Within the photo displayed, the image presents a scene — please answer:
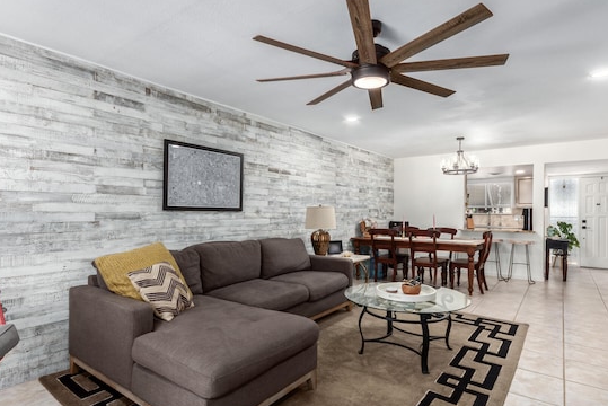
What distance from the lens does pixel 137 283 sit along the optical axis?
2.28 meters

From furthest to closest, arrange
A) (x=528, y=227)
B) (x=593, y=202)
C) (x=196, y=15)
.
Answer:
(x=593, y=202) → (x=528, y=227) → (x=196, y=15)

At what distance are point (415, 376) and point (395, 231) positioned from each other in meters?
2.96

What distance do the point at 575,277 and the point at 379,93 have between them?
5.92 meters

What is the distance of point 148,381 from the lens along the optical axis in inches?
74.1

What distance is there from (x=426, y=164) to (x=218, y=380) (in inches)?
247

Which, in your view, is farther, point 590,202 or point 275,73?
point 590,202

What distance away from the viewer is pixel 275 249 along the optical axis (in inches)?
154

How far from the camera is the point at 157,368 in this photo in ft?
5.95

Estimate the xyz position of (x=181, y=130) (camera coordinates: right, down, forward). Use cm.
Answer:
(-119, -71, 342)

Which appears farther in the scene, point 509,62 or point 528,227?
point 528,227

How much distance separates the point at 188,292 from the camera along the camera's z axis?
8.41 ft

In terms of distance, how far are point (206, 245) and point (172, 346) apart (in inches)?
62.6

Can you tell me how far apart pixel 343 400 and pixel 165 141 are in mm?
2602

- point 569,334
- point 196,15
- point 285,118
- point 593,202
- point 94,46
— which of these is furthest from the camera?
point 593,202

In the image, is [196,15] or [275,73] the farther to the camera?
[275,73]

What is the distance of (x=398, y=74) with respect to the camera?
89.3 inches

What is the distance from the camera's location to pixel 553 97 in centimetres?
341

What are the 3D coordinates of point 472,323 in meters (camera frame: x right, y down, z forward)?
(1.76, 1.26, 3.56)

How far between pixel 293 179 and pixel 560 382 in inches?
136

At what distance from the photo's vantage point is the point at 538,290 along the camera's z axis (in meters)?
5.03

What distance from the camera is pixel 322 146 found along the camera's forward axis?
5320 millimetres

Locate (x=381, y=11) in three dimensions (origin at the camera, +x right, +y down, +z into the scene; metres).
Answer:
(0.45, -1.10, 2.01)
